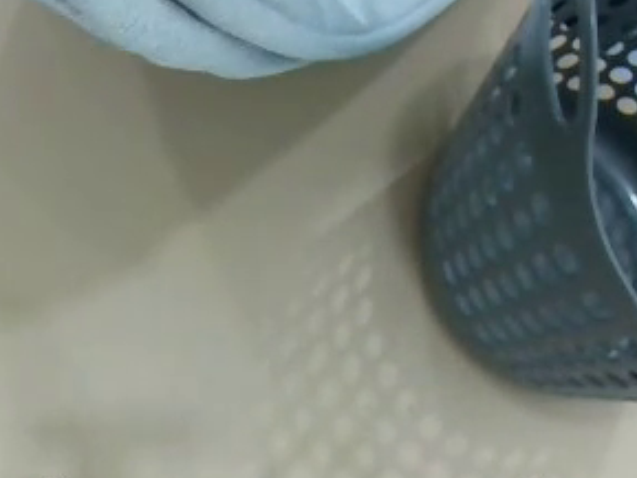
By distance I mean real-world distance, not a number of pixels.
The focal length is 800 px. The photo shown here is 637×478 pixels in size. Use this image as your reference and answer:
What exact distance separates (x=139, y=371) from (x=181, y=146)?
0.436 feet

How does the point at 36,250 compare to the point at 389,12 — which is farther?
the point at 389,12

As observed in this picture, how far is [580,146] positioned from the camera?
0.275 meters

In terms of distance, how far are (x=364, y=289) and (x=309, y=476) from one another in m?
0.113

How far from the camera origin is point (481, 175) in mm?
370

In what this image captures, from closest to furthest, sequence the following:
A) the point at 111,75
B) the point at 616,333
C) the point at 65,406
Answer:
1. the point at 616,333
2. the point at 65,406
3. the point at 111,75

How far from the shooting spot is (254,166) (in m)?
0.468

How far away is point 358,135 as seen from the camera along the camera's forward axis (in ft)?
1.608

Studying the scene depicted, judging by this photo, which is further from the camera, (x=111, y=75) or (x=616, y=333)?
(x=111, y=75)

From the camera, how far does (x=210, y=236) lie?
45.0cm

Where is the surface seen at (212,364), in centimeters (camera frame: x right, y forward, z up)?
(-5.8, 43.0, -6.9)

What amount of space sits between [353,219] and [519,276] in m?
0.139

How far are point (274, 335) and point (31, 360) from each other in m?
0.135

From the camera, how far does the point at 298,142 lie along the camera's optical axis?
479 mm

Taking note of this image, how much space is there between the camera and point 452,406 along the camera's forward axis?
18.10 inches

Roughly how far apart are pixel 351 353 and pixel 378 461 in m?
0.064

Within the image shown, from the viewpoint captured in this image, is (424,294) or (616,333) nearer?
(616,333)

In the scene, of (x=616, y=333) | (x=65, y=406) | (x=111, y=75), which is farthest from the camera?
(x=111, y=75)

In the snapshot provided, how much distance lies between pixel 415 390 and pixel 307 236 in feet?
0.360

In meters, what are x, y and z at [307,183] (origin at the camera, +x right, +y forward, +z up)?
(-0.006, 0.473, 0.033)

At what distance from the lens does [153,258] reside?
1.434 ft

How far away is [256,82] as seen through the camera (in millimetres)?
482

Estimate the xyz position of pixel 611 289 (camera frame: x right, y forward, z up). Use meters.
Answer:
(0.112, 0.290, -0.018)
